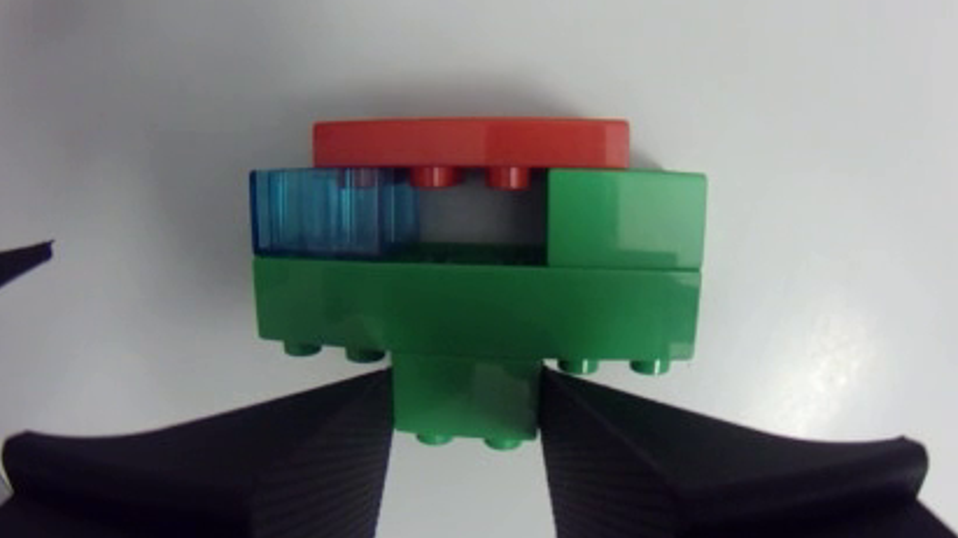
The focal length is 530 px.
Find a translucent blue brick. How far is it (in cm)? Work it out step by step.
Pixel: (325, 210)
Edge pixels: (334, 168), (334, 255)
Apparent span = 255 - 168 = 87 px
Physical span ≈ 1.7 cm
Depth = focal length · physical span / apparent span = 530 · 1.7 / 87 = 10.4 cm
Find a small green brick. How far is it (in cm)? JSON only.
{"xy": [460, 397], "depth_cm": 10.2}
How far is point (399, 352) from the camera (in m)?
0.101
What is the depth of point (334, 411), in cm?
7.3
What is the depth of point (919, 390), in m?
0.138
